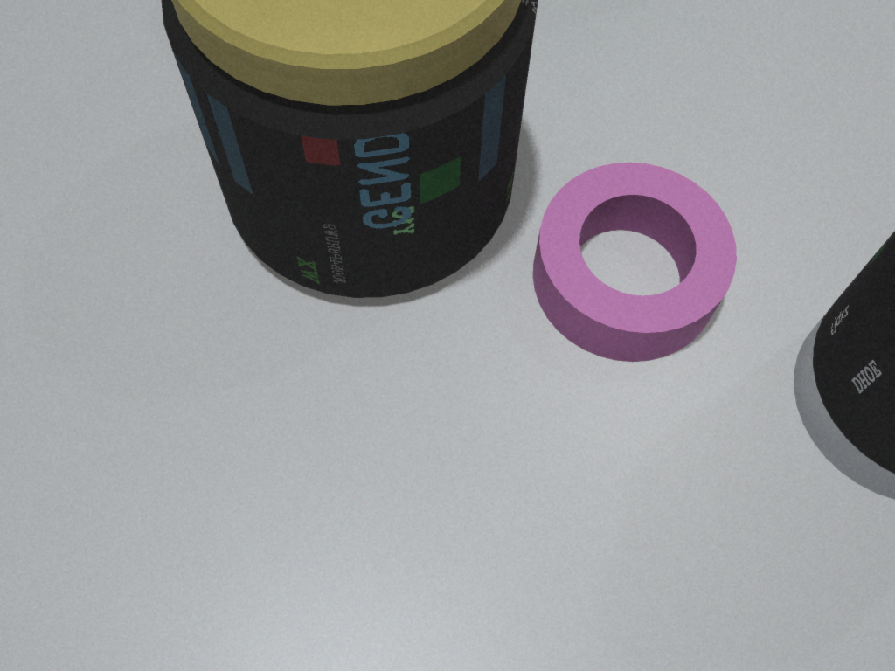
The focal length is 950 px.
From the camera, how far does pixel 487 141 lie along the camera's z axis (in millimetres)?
226

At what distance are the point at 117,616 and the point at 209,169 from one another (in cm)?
13.3

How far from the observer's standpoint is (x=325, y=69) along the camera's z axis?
187 millimetres

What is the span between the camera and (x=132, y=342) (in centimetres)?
26.7

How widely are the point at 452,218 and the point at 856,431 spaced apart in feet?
0.374

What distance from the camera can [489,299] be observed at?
275mm

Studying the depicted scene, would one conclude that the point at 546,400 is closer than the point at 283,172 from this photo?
No

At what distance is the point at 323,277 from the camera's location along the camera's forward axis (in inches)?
10.21

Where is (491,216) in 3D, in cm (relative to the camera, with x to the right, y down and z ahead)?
(1.2, -3.3, 26.3)

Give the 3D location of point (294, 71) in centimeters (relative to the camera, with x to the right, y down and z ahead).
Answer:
(-3.0, -5.2, 18.9)

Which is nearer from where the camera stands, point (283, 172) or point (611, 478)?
point (283, 172)

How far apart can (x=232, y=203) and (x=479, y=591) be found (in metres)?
0.120

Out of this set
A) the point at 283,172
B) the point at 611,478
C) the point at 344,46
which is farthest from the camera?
the point at 611,478

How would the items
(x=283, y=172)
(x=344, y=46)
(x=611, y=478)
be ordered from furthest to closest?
(x=611, y=478), (x=283, y=172), (x=344, y=46)

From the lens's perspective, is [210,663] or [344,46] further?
[210,663]

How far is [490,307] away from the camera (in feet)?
0.898

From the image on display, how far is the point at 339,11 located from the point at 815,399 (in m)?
0.156

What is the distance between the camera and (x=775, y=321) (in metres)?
0.273

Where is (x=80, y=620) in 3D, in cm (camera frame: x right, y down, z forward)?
(-9.0, 7.0, 23.5)

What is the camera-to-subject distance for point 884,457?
9.28 inches

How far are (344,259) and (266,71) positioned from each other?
6.6 cm

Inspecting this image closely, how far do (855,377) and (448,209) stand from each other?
0.106 meters

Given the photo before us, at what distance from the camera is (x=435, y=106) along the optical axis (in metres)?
0.203
